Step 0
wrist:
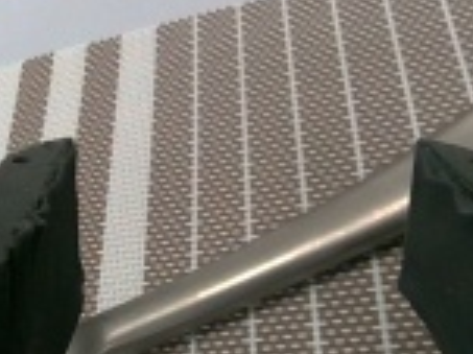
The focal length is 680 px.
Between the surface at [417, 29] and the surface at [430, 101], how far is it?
2.2 cm.
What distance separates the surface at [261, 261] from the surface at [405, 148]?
3.9 cm.
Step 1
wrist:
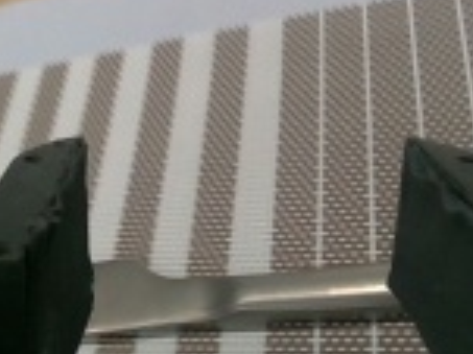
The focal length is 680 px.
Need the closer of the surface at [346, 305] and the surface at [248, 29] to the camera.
The surface at [346, 305].
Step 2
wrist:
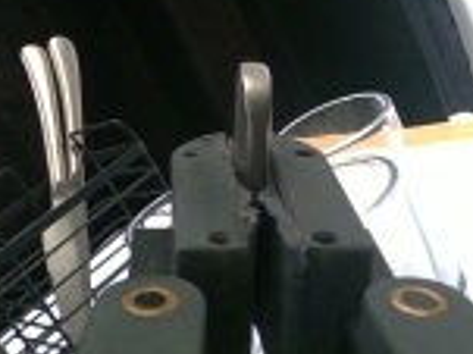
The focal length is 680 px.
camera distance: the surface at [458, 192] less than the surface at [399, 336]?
Nope.
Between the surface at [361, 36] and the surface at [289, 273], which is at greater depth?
The surface at [361, 36].
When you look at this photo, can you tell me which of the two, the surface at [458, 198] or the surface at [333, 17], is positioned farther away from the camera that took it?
The surface at [333, 17].
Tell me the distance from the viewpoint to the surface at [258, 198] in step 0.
15.3 cm.
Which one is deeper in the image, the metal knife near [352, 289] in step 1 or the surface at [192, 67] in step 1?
The surface at [192, 67] in step 1.
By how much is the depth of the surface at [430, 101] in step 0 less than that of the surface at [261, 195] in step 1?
2.8 cm.
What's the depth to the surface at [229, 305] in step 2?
8.4 cm.
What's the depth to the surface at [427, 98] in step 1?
17.8 cm.
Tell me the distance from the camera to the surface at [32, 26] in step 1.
25.9 cm.
